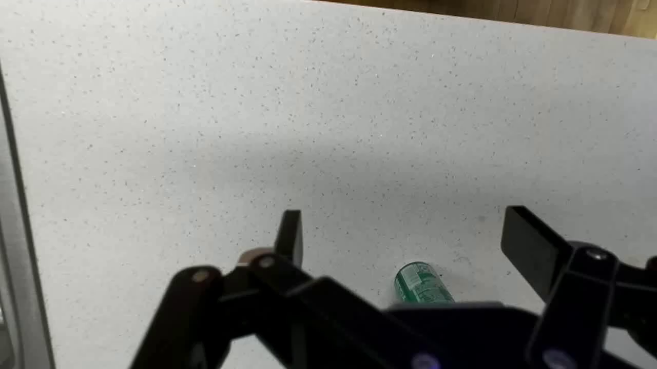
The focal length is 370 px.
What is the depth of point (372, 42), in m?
0.40
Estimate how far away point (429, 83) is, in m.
0.42
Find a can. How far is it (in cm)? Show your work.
Location: (422, 283)
Opposite edges: (393, 282), (443, 282)
Apparent size = 443 - 393 = 50 px
Actual size ≈ 6.5 cm
Depth = focal length × actual size / apparent size = 370 × 6.5 / 50 = 48.1 cm
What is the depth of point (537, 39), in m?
0.42
